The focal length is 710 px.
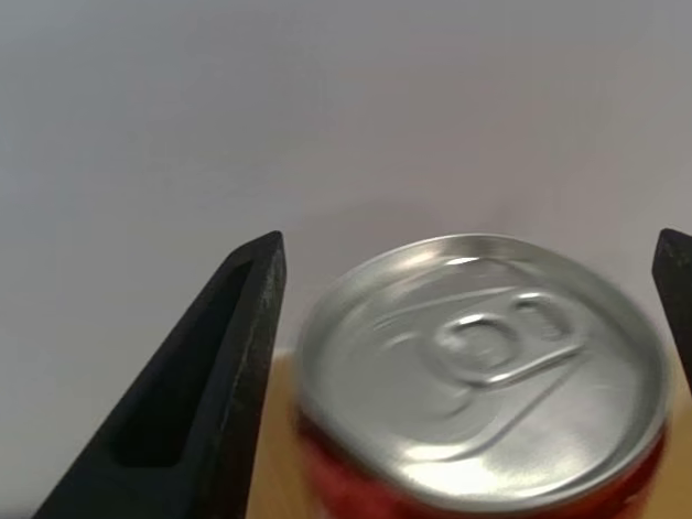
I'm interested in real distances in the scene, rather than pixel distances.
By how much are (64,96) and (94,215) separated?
0.03m

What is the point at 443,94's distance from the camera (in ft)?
0.54

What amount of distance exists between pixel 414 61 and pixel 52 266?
112 mm

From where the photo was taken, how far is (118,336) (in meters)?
0.22

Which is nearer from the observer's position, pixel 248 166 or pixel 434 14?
pixel 434 14

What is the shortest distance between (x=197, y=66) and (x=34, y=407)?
138 mm

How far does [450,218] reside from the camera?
0.620 ft

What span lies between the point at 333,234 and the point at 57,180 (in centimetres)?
6.9

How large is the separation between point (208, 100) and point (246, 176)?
22mm

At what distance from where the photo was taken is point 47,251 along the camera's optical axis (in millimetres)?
195

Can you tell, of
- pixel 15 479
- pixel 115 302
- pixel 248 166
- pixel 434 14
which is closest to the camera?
pixel 434 14

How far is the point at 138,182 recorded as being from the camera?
7.11 inches

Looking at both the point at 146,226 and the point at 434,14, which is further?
the point at 146,226

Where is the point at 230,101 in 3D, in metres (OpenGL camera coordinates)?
(-0.026, 0.036, -0.166)

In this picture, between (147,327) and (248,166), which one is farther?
(147,327)

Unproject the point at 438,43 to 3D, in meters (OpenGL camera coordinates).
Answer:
(0.021, 0.048, -0.156)

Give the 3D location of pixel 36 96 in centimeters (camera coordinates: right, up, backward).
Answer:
(-6.8, 3.6, -16.5)

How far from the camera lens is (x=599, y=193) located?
0.18 metres

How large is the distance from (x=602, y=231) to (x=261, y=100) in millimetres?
99

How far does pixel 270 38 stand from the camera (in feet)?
0.51

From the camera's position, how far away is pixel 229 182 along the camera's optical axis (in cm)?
18.1

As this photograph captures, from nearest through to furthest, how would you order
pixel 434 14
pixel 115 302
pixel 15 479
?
pixel 434 14 → pixel 115 302 → pixel 15 479

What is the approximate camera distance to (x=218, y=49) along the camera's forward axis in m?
0.16
